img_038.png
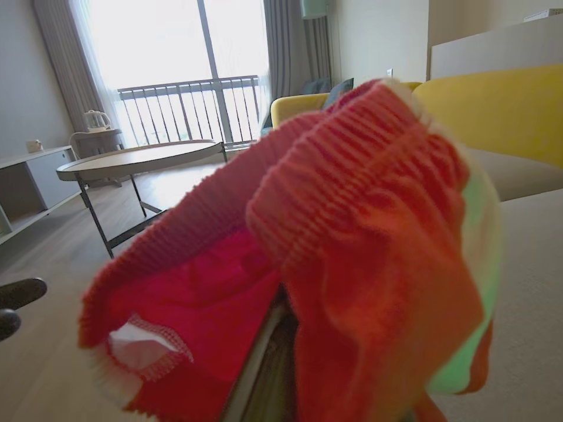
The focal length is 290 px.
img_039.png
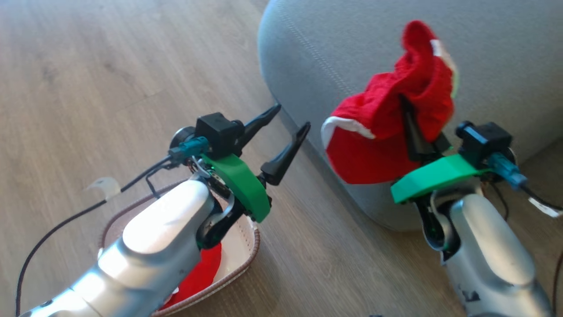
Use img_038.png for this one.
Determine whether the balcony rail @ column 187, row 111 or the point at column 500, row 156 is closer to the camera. The point at column 500, row 156
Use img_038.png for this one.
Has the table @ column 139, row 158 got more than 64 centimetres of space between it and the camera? Yes
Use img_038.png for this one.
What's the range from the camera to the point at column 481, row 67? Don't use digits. One hundred forty-three centimetres
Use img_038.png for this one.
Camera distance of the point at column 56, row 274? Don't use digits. One hundred forty-nine centimetres
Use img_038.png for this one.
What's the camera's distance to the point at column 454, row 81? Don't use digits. One hundred twenty-eight centimetres
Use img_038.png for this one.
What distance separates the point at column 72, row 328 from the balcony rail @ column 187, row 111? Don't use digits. Three hundred seven centimetres
